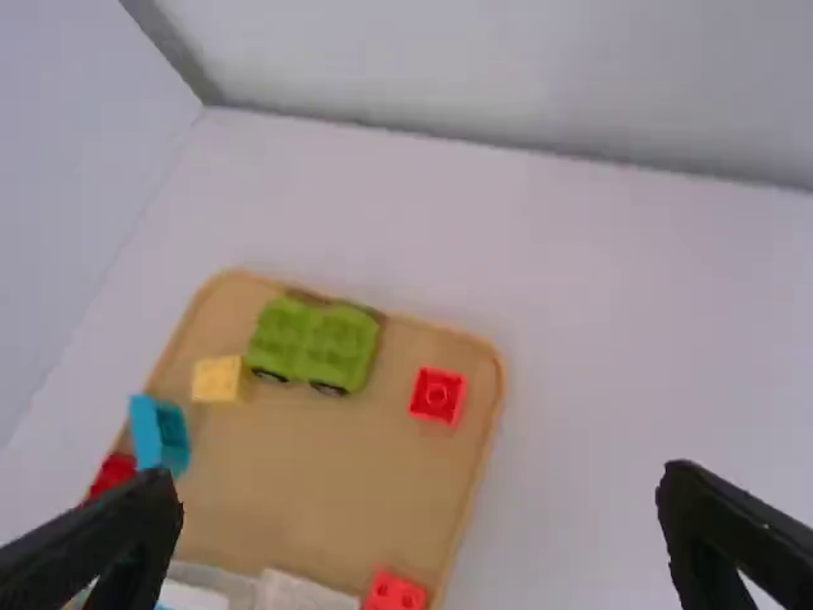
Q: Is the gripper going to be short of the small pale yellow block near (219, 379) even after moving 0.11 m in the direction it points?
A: Yes
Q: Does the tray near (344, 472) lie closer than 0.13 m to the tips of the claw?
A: No
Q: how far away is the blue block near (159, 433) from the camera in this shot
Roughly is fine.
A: It's 0.35 m away.
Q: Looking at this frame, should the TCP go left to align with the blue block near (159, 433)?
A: Yes
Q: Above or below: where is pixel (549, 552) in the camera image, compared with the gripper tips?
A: Pixel (549, 552) appears below the gripper tips in the camera image.
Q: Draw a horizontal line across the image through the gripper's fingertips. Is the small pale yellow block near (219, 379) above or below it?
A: In the image, the small pale yellow block near (219, 379) is above the gripper's fingertips.
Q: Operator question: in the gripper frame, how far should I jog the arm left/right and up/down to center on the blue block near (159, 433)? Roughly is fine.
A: In the gripper's own frame, pointing the fingers straight at the blue block near (159, 433) calls for a shift of 0.19 m to the left and 0.16 m down.
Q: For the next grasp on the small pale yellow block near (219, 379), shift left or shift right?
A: It's left for the small pale yellow block near (219, 379).
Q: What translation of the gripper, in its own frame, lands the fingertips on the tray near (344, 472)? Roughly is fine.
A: In the gripper's frame, the offset from the fingertips to the tray near (344, 472) is 0.05 m to the left, 0.18 m down and 0.19 m forward.
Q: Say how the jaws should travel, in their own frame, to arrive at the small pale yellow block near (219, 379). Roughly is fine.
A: Measured from the fingertips in the gripper frame, the small pale yellow block near (219, 379) lies 0.15 m to the left, 0.14 m down and 0.24 m forward.
